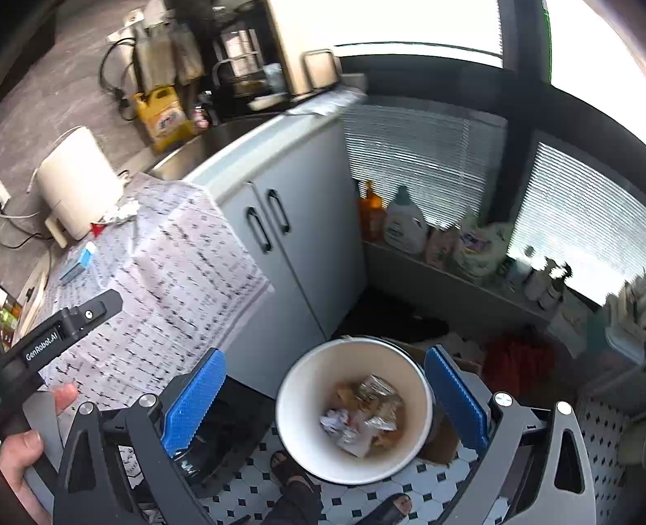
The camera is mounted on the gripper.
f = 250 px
Tell me how far it is between the spot at <369, 207> and the spot at <391, 332>. Use cm. Round it. Spell it out. -> fifty-six centimetres
am i right that the spot at <151, 333> is further from camera than the spot at <249, 343>
Answer yes or no. -> no
How far away does the spot at <358, 448> sit from the point where this was shot? Use cm. Round it. Spell it out. -> forty-five centimetres
Can you estimate how far the spot at <151, 333> is from the spot at <249, 343>? Use cm. Round it. Spell it out. -> thirty-one centimetres
Estimate the camera's range to the spot at <391, 332>. Use cm. Round it. Spell it out. -> one hundred seven centimetres
Which is further off, the spot at <377, 475> or the spot at <369, 207>? -> the spot at <369, 207>
What's the range from the camera to the spot at <520, 372>? Use cm. Round it. Spell it out. -> sixty-seven centimetres
